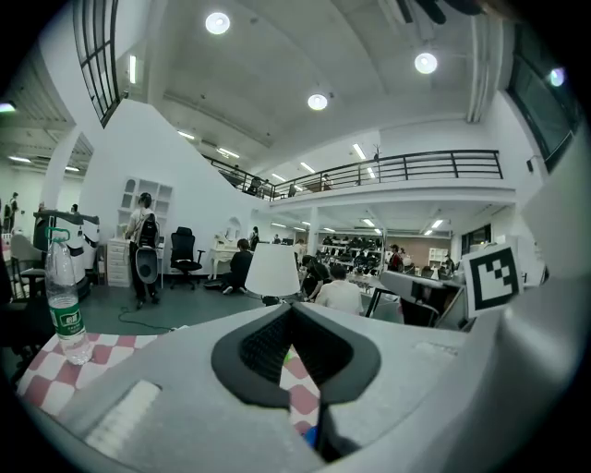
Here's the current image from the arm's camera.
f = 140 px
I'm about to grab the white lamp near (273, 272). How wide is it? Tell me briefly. Maybe 16.7cm.
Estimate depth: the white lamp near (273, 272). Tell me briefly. Approximately 46.0cm.
